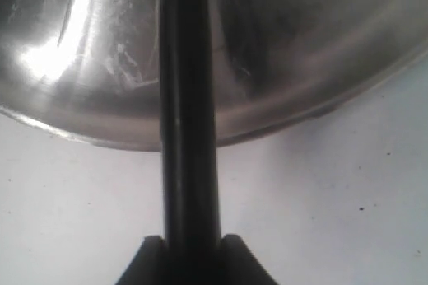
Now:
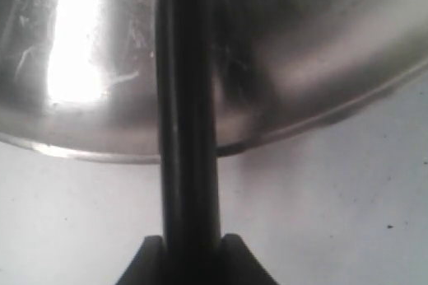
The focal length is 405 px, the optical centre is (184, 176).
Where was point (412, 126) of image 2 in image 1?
[377, 133]
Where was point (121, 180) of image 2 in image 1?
[137, 175]
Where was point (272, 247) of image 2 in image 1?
[264, 234]
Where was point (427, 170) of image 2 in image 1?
[390, 170]
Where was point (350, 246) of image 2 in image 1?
[328, 234]
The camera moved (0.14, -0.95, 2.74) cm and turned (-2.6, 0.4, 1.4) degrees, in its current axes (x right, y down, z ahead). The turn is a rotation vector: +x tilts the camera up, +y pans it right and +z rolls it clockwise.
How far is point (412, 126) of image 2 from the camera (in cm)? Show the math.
Match in image 1: (377, 133)
Lens distortion: small
Without the rotation = (377, 133) rotated by (2.6, -0.4, -1.4) degrees = (373, 110)
Shift in x = 373 − 412 = -39 px
Pixels from centre = 373 − 184 = 189 px
Depth = (focal length × move right − pixels from centre × move ahead) ÷ shift = (405 × 0.14 − 189 × 2.74) ÷ (-39) = (56.7 − 517.86) ÷ (-39) = -461.16 ÷ (-39) = 11.8 cm
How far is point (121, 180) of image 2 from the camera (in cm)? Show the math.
Match in image 1: (137, 175)
Lens distortion: small
Without the rotation = (137, 175) rotated by (2.6, -0.4, -1.4) degrees = (134, 158)
Shift in y = 158 − 180 = -22 px
Pixels from centre = 158 − 176 = -18 px
Depth = (focal length × move down − pixels from centre × move ahead) ÷ shift = (405 × (-0.95) − (-18) × 2.74) ÷ (-22) = (-384.75 − (-49.32)) ÷ (-22) = -335.43 ÷ (-22) = 15.2 cm
